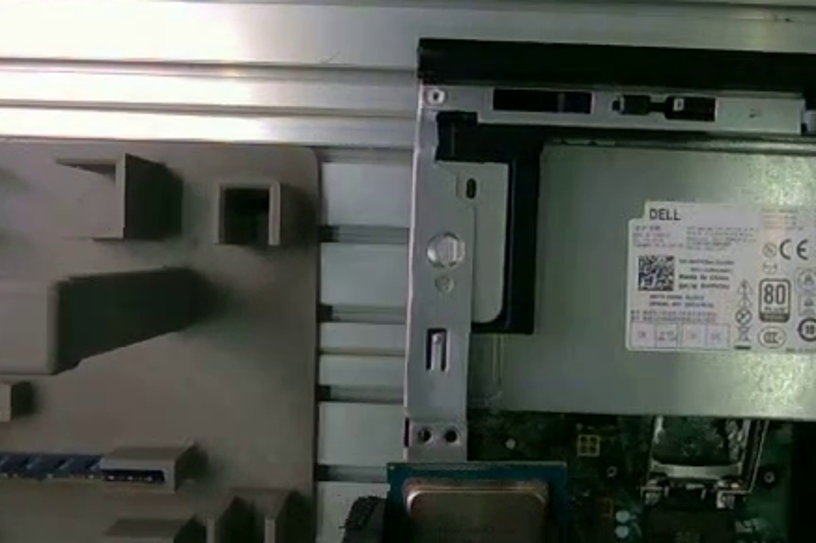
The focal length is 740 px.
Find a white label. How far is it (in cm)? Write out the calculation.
Pixel: (727, 278)
Endpoints: (761, 352), (765, 208)
Size in the image = √((765 − 761)² + (352 − 208)²) = 144 px
True size ≈ 4.1 cm
Distance = focal length × true size / size in the image = 740 × 4.1 / 144 = 21.1 cm
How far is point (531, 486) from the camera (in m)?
0.151
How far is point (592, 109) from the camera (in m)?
0.201
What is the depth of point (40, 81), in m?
0.374
